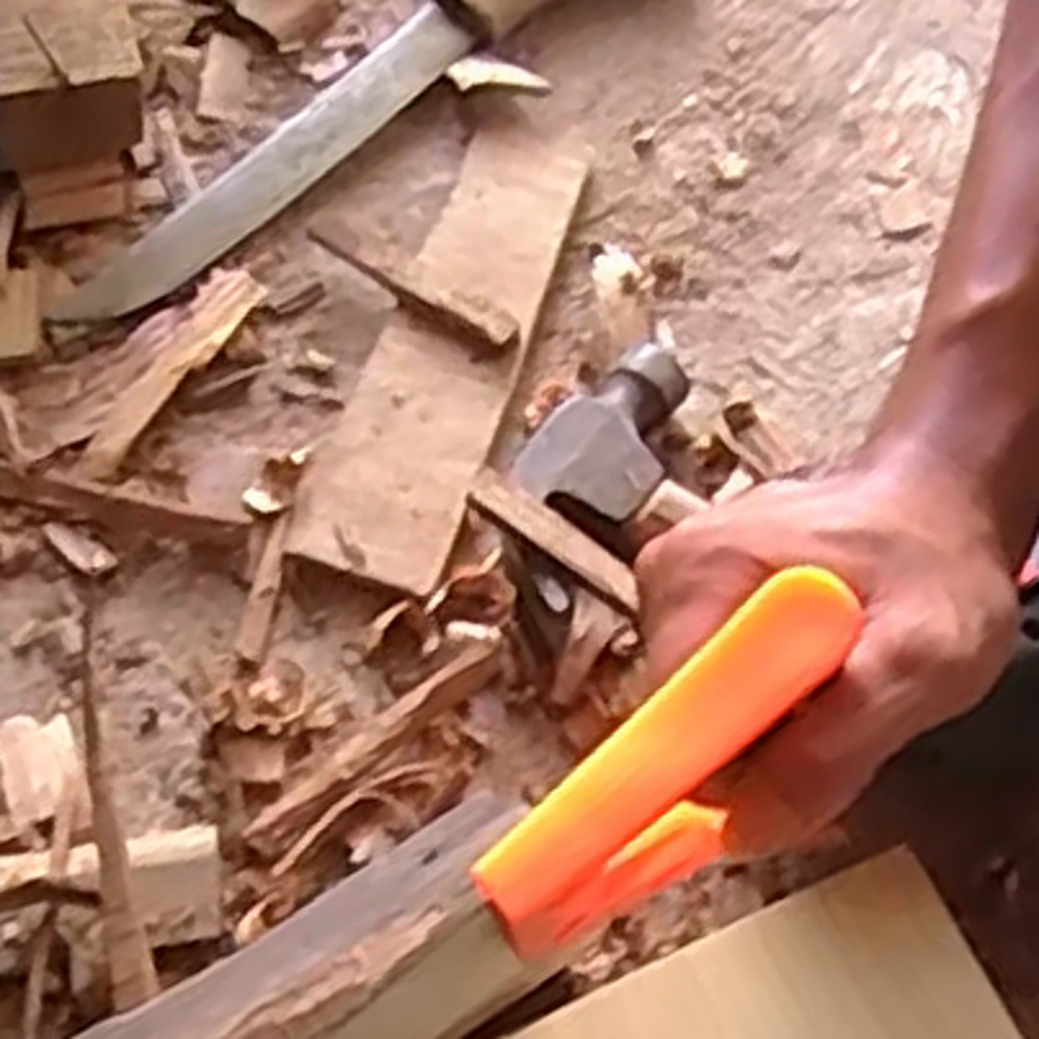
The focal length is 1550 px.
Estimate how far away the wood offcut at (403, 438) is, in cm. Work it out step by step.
Endpoints: (446, 336), (350, 579)
True size ≈ 10.2 cm
Apparent size = √((446 - 350)² + (579 - 336)²) = 261 px
Distance = focal length × true size / apparent size = 1550 × 10.2 / 261 = 60.6 cm
